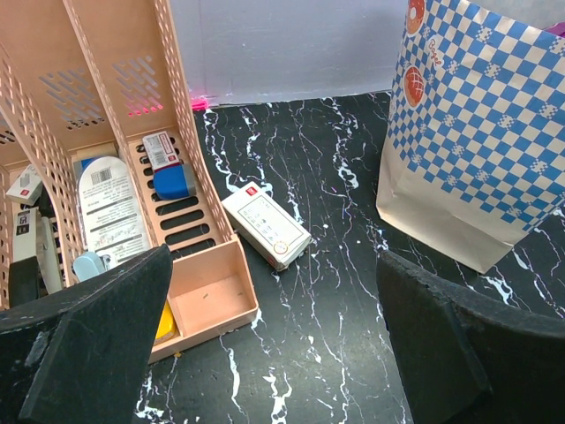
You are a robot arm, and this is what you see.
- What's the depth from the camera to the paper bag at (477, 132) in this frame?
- 347 mm
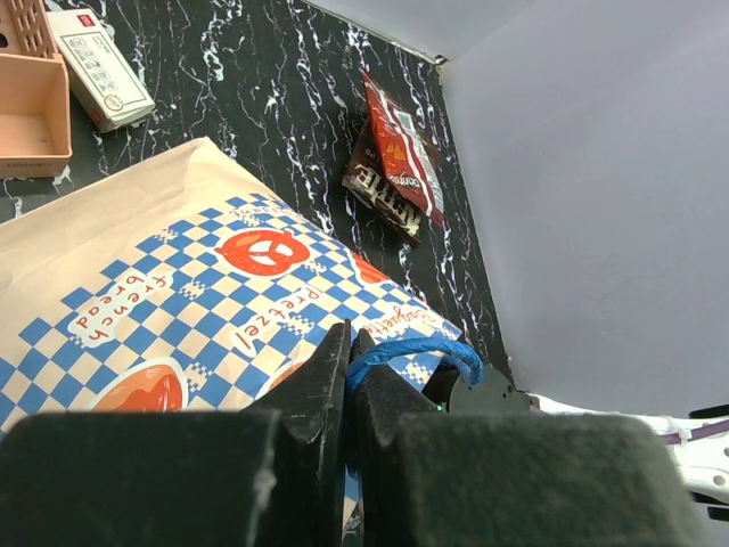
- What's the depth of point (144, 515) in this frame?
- 29 mm
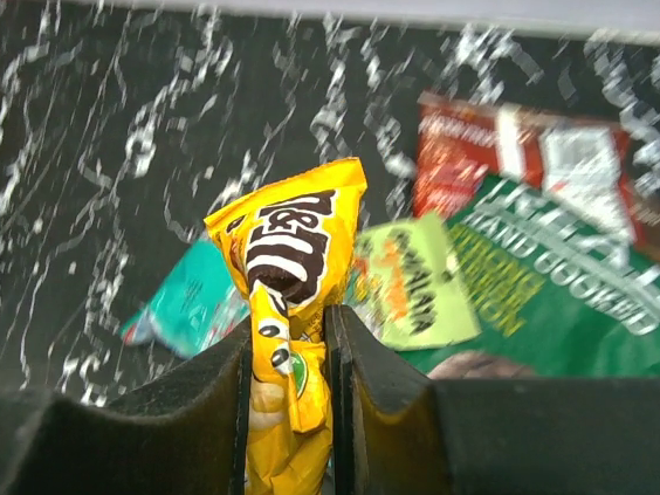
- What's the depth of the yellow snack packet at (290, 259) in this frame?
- 131 mm
